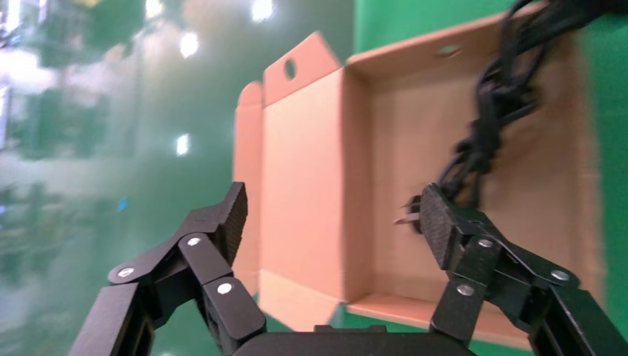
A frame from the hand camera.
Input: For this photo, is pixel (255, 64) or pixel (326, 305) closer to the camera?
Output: Pixel (326, 305) is in front.
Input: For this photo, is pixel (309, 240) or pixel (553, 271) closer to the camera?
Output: Pixel (553, 271) is in front.
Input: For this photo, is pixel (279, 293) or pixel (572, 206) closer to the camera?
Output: Pixel (572, 206) is in front.
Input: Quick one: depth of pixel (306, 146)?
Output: 34.8 cm or so.
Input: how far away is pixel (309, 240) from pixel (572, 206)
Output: Close to 22.5 cm.
